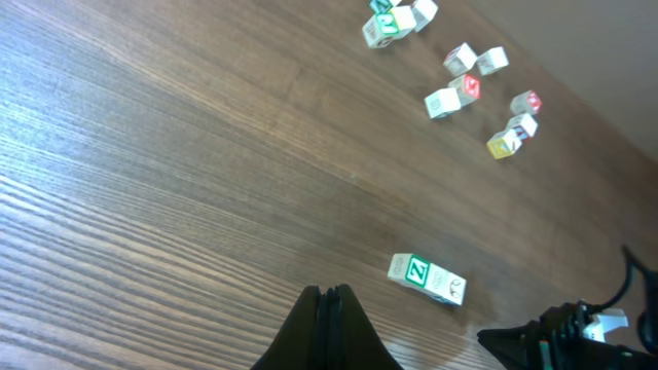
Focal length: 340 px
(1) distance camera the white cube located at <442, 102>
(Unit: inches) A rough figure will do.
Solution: Depth: 17 in.
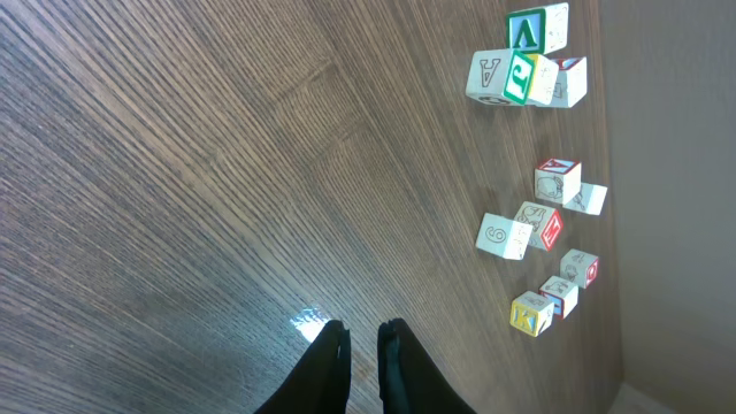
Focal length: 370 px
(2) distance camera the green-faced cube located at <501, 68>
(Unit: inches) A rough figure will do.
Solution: Depth: 9 in.
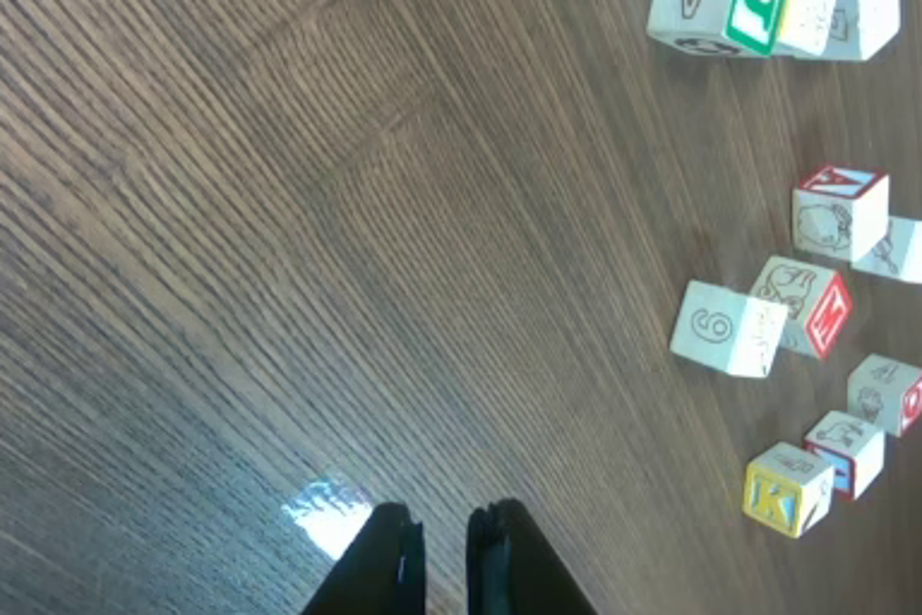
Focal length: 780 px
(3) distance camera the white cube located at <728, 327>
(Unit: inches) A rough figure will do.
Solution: Depth: 12 in.
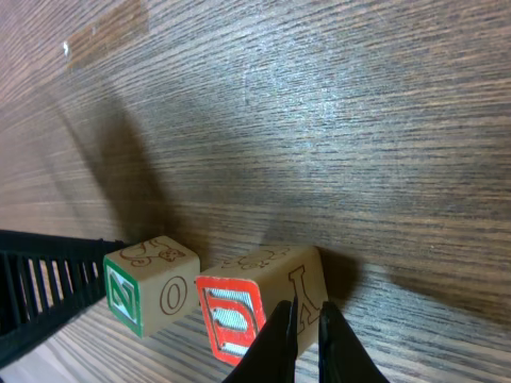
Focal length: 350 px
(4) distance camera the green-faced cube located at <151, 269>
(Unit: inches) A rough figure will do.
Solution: Depth: 6 in.
